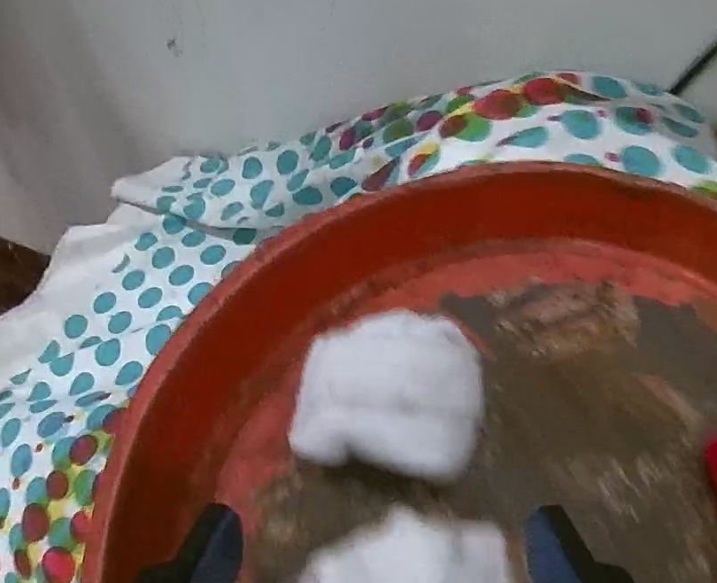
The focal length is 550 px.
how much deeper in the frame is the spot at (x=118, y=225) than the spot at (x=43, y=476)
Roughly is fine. 20 cm.
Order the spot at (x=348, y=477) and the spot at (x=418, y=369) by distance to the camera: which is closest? Should be the spot at (x=418, y=369).
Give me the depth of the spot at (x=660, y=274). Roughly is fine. Around 23 cm.
